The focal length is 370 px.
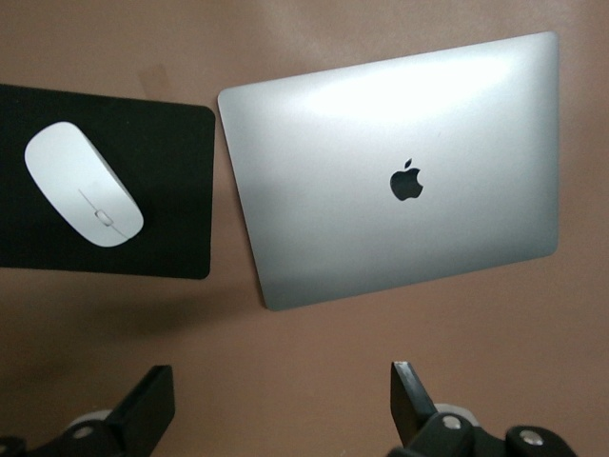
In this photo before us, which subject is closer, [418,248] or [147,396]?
[147,396]

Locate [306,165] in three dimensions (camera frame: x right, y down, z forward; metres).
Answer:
(-0.001, -0.061, 0.332)

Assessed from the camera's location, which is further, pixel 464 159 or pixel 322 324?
pixel 322 324

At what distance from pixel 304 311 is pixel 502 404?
0.869ft

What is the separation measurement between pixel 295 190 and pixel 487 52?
0.680ft

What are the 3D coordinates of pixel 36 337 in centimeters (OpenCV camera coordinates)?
(-26.7, 10.3, 36.0)

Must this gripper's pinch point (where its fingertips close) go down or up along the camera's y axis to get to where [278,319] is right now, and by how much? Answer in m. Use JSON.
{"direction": "down", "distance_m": 0.026}

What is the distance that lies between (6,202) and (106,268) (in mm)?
100

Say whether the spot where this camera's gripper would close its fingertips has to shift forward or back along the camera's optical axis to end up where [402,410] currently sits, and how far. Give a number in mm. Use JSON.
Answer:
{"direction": "back", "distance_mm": 34}

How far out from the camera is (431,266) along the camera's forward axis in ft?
1.208

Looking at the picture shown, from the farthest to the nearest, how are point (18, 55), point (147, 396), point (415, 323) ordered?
point (415, 323) → point (18, 55) → point (147, 396)

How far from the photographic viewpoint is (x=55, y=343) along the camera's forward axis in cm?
36.3

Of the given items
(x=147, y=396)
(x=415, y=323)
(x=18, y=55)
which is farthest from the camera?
(x=415, y=323)

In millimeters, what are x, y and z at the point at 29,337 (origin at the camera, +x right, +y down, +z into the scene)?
(-273, 103, 359)

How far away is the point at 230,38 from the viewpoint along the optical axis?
0.306 meters

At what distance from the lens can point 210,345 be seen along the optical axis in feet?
1.238

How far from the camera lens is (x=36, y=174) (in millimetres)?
303

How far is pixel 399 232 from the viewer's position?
0.356 metres

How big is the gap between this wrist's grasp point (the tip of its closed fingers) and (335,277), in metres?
0.203

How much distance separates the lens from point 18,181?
320 mm

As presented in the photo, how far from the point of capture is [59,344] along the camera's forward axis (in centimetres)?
36.4

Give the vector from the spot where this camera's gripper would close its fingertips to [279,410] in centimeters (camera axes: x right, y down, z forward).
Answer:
(-2.1, 13.4, 24.0)

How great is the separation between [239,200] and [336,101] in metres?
0.124

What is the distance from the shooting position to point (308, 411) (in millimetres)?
408

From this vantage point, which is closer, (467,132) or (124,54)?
(124,54)

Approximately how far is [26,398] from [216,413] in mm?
193

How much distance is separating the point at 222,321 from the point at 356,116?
236mm
